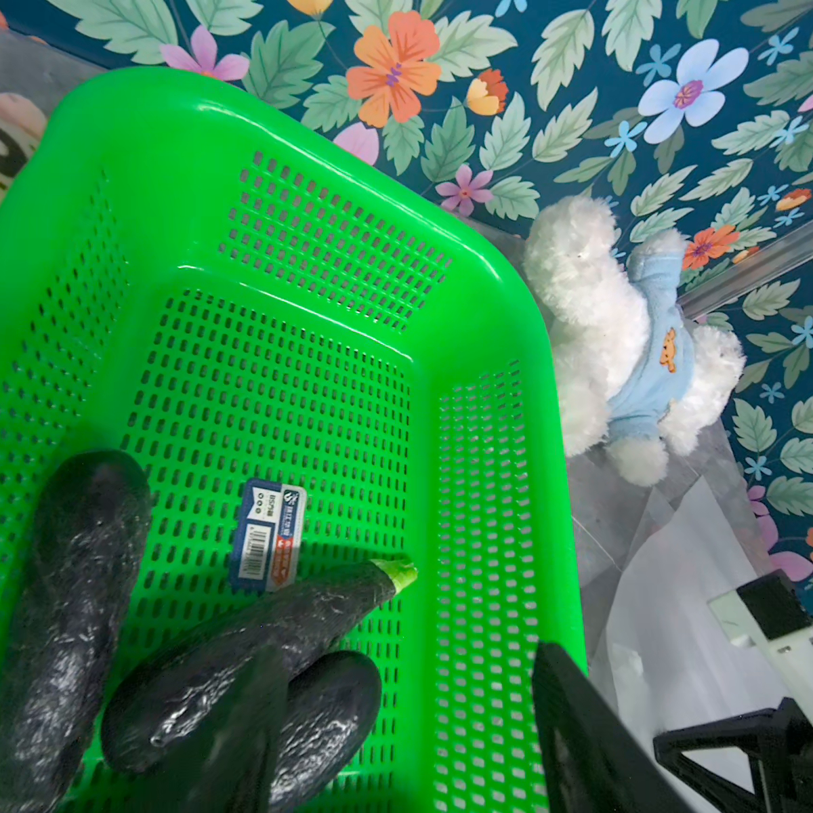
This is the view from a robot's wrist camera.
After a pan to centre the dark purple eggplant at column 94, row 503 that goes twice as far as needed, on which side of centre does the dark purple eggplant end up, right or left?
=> right
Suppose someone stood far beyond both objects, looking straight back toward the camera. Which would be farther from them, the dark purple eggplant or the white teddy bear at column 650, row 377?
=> the dark purple eggplant
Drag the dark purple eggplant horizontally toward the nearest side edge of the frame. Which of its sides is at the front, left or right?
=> left
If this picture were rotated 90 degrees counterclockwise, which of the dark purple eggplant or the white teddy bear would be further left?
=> the white teddy bear
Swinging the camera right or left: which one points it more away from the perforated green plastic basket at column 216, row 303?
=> right
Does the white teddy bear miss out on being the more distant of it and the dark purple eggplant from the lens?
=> no
